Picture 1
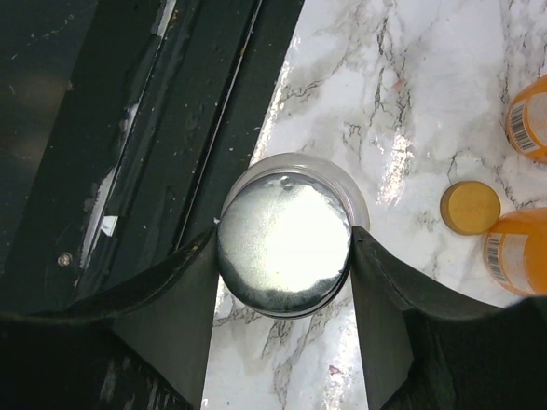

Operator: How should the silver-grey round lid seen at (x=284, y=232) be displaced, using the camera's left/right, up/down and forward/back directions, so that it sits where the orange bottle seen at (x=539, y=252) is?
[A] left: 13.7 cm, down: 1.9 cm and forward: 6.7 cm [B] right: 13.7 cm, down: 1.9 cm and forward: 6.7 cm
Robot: B
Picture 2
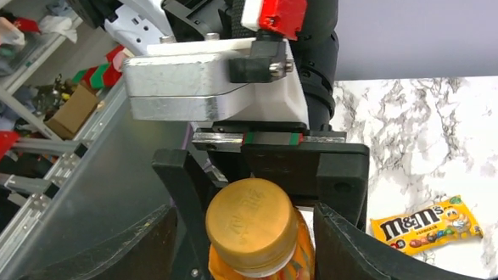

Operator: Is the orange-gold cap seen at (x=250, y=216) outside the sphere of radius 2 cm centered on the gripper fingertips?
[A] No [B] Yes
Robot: A
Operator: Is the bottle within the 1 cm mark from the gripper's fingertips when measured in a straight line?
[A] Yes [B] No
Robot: B
